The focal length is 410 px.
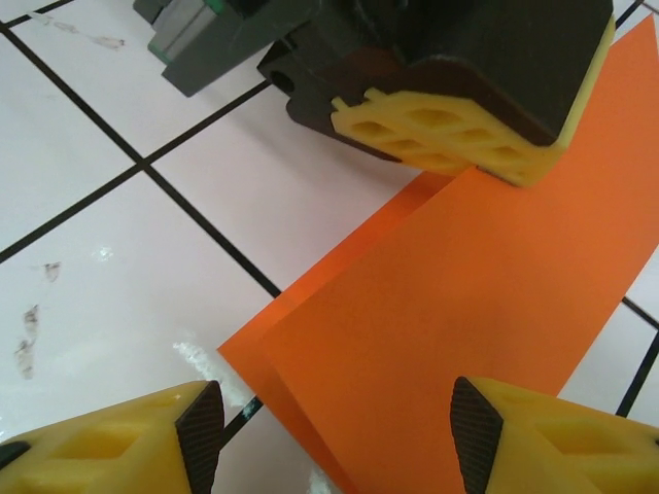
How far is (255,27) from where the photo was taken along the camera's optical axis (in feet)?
0.22

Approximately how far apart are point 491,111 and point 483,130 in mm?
12

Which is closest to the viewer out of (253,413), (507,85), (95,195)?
(507,85)

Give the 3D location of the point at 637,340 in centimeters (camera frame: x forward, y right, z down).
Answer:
(16.2, 12.4, 3.6)

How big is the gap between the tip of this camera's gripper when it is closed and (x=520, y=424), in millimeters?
40

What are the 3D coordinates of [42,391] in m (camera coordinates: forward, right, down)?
(0.127, -0.091, 0.044)

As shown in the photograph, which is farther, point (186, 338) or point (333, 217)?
point (333, 217)

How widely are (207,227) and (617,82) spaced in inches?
6.13

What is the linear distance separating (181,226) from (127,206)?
0.075ft

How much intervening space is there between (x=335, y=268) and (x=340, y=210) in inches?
1.02

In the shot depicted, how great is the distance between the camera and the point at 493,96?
0.218ft

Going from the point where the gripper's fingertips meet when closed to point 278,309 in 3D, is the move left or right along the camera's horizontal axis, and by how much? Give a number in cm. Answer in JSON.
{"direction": "left", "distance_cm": 2.0}

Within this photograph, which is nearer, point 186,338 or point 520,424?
point 520,424

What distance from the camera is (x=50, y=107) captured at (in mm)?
170

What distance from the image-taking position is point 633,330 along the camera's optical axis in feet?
0.54

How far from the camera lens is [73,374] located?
0.428ft

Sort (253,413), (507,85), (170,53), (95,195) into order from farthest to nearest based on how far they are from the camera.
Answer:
(95,195) > (253,413) > (170,53) > (507,85)

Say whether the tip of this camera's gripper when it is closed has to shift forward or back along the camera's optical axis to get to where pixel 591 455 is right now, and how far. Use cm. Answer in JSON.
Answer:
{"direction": "back", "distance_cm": 3.4}

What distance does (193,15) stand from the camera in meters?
0.07

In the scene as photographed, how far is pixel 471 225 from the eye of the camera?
0.353 feet

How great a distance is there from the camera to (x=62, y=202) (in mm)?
154

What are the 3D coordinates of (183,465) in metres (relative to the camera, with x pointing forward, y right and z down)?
(0.072, -0.026, 0.038)

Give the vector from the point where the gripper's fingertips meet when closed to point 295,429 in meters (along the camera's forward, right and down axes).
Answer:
(0.039, -0.013, 0.024)

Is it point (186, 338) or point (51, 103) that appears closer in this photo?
point (186, 338)

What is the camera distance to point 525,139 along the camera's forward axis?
0.262ft

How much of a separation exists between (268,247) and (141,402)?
86 millimetres

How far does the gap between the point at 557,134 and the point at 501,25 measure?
2.5 centimetres
